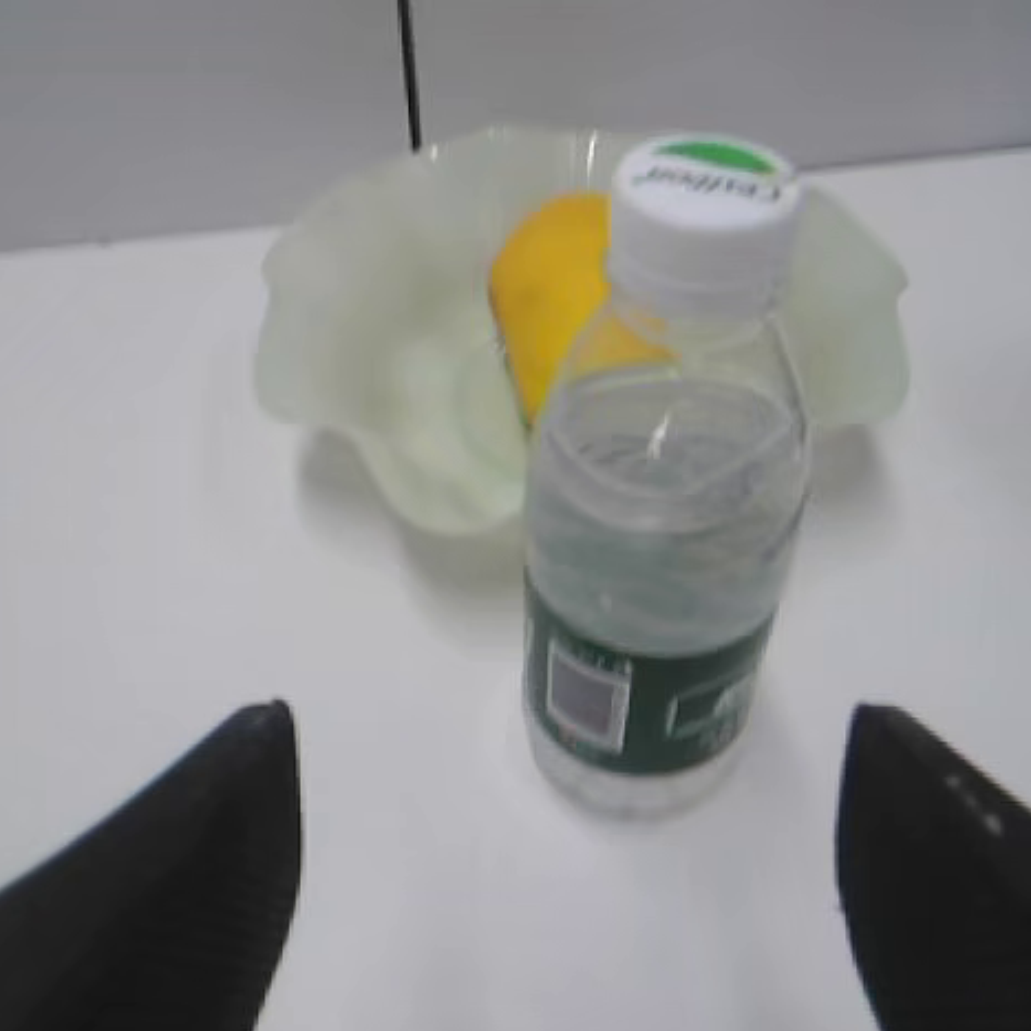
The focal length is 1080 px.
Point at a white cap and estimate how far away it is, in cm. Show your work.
Pixel: (705, 208)
Endpoints: (609, 221), (795, 229)
Apparent span = sqrt((795 - 609)^2 + (229 - 221)^2) = 186 px
Physical span ≈ 3.0 cm
Depth = focal length * physical span / apparent span = 1080 * 3.0 / 186 = 17.4 cm
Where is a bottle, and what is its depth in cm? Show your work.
Pixel: (670, 447)
Endpoints: (531, 463), (806, 488)
Apparent span = sqrt((806 - 531)^2 + (488 - 463)^2) = 276 px
Physical span ≈ 5.5 cm
Depth = focal length * physical span / apparent span = 1080 * 5.5 / 276 = 21.5 cm
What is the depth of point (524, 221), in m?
0.389
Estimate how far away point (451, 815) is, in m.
0.280
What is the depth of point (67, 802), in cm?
28.2
